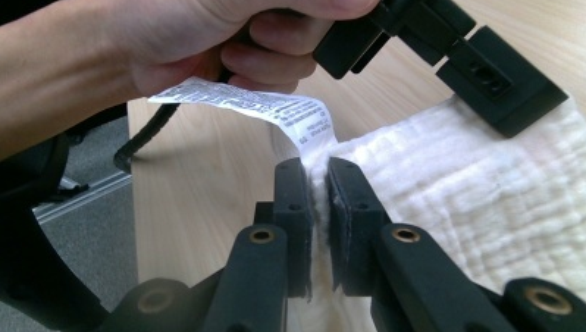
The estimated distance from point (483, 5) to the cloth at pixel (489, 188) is 307mm.
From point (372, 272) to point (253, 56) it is 133mm.
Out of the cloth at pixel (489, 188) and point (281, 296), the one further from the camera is the cloth at pixel (489, 188).
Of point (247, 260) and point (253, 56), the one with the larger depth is point (253, 56).
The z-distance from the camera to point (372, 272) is 77mm.
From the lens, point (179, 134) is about 297mm away.
